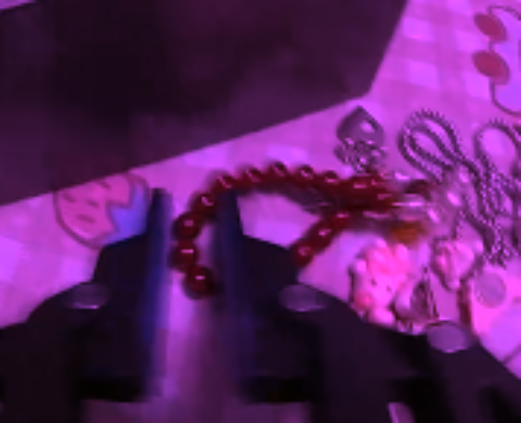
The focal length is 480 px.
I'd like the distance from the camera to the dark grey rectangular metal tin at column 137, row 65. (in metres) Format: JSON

{"answer_m": 0.097}

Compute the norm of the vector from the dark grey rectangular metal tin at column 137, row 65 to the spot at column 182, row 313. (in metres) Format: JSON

{"answer_m": 0.062}

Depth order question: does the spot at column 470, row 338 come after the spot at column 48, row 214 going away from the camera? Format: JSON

{"answer": false}

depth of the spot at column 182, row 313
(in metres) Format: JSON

{"answer_m": 0.120}

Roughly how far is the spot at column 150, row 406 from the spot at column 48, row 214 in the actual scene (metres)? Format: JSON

{"answer_m": 0.059}

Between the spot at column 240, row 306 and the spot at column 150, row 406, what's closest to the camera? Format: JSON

{"answer": "spot at column 240, row 306"}

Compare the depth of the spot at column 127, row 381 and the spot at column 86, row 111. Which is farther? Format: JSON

{"answer": "spot at column 86, row 111"}

